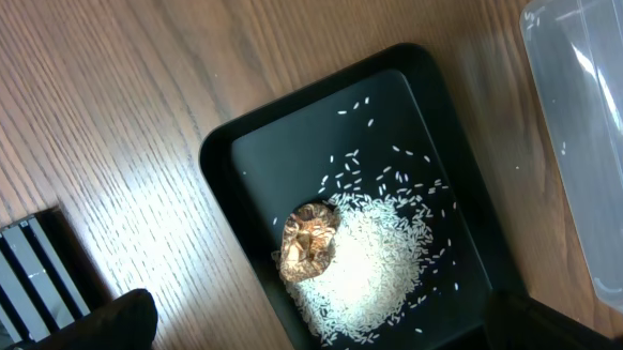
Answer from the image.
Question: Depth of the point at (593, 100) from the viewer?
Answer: Approximately 24.8 centimetres

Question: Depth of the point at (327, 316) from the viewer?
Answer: Approximately 30.2 centimetres

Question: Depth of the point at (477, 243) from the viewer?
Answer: Approximately 30.5 centimetres

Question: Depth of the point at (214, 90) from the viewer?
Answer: Approximately 28.1 centimetres

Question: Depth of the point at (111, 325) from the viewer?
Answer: Approximately 7.6 centimetres

